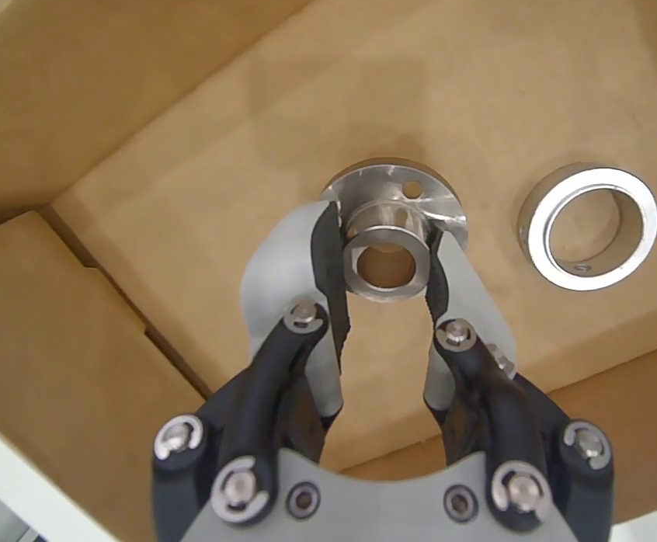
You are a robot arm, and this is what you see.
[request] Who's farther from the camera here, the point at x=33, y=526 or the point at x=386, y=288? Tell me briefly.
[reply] The point at x=33, y=526, I'd say.
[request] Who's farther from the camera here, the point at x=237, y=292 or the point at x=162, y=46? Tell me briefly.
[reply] The point at x=237, y=292, I'd say.
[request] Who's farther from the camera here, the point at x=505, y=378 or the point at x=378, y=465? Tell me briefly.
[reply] The point at x=378, y=465, I'd say.
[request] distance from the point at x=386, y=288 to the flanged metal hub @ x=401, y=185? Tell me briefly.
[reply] Just about 0.034 m.
